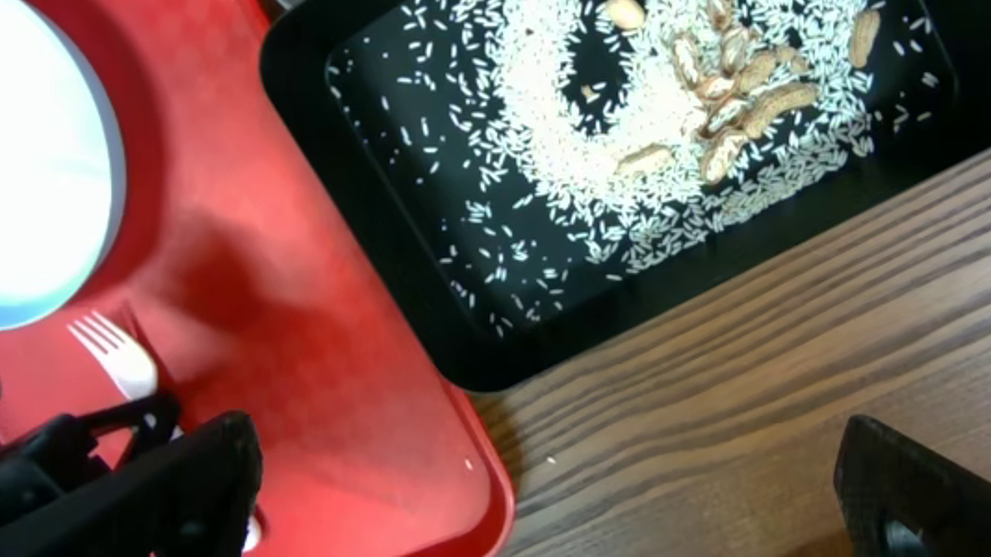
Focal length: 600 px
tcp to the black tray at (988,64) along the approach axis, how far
Approx. 17.5cm
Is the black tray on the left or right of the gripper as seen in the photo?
Right
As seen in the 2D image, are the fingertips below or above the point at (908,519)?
Above
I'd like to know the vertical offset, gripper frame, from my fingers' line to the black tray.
2.9cm up
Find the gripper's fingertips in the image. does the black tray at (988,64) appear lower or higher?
Higher
